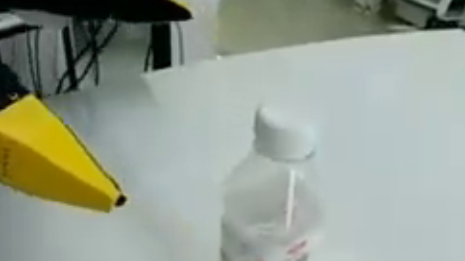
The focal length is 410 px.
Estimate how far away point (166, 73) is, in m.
0.59
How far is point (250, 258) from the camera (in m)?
0.23
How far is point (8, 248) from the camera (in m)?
0.31
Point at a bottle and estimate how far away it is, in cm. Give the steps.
Pixel: (273, 212)
Endpoints: (221, 220), (321, 220)
Apparent size = 321 − 221 = 100 px
Actual size ≈ 5.7 cm
Distance = focal length × actual size ÷ apparent size = 410 × 5.7 ÷ 100 = 23.4 cm
